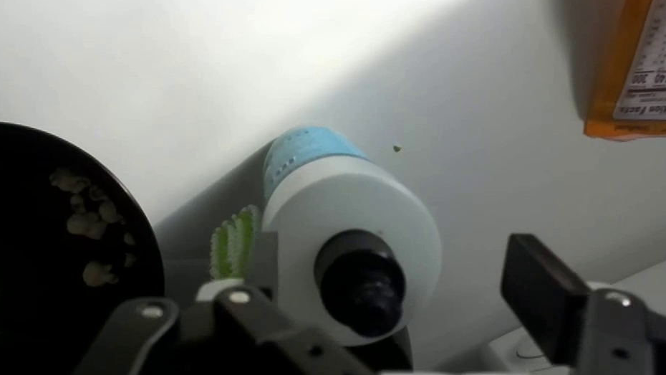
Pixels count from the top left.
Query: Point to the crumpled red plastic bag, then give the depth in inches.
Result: crumpled red plastic bag not found
Query: Which is closer to where the photo was taken from, the black cap or pixel (60, 127)?
Result: the black cap
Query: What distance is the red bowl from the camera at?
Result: no red bowl in view
